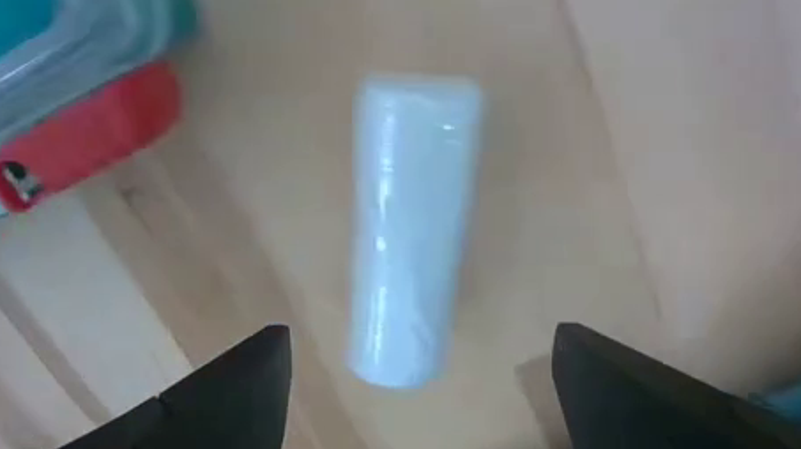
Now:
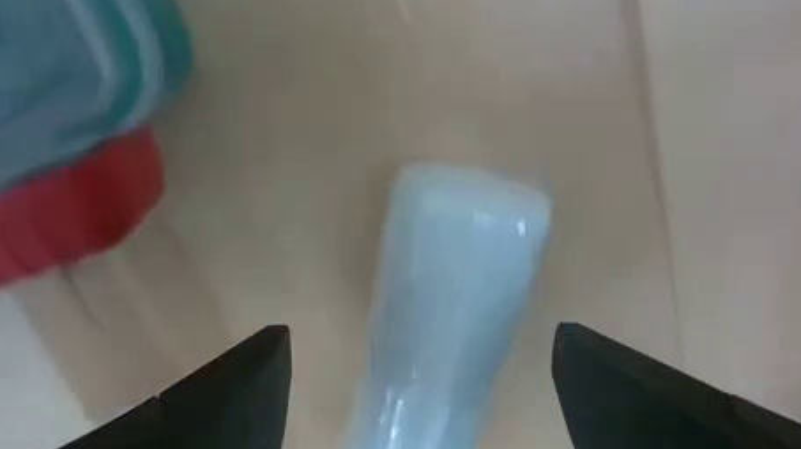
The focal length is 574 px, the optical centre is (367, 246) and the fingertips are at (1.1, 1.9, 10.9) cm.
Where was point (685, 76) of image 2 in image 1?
out of view
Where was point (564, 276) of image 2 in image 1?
[515, 160]
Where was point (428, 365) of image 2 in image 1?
[404, 245]
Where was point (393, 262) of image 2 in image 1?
[365, 162]
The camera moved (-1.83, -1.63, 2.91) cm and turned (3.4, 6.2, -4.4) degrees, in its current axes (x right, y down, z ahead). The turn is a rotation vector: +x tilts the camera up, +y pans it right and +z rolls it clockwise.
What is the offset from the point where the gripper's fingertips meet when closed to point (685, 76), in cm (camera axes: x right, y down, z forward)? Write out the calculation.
Same point in image 1: out of view, so can't triangulate
Depth ~ 10.7 cm
Right of the camera = (x - centre x) * depth / focal length = (685 - 367) * 10.7 / 574 = 5.9 cm
Down from the camera = (y - centre y) * depth / focal length = (76 - 246) * 10.7 / 574 = -3.2 cm
From the fingertips = (right, down, depth) - fingertips = (5.9, -3.2, 10.7) - (1.1, 1.9, 10.9) = (4.8, -5.1, -0.2) cm
Between the fingers? no
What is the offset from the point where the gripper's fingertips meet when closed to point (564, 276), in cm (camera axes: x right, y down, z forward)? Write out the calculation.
Same point in image 1: (515, 160)
Lens distortion: small
With the camera's turn undone = (515, 160) rotated by (-3.4, -6.2, 4.4) degrees = (454, 205)
Shift in x = 454 - 564 = -110 px
Pixels from centre = 454 - 367 = 87 px
Depth = (focal length * move right - pixels from centre * move ahead) / shift = (574 * (-1.83) - 87 * 2.91) / (-110) = (-1050.42 - 253.17) / (-110) = -1303.59 / (-110) = 11.9 cm
Right of the camera = (x - centre x) * depth / focal length = (564 - 367) * 11.9 / 574 = 4.1 cm
Down from the camera = (y - centre y) * depth / focal length = (276 - 246) * 11.9 / 574 = 0.6 cm
From the fingertips = (right, down, depth) - fingertips = (4.1, 0.6, 11.9) - (1.1, 1.9, 10.9) = (3.0, -1.3, 1.0) cm
Between the fingers? maybe
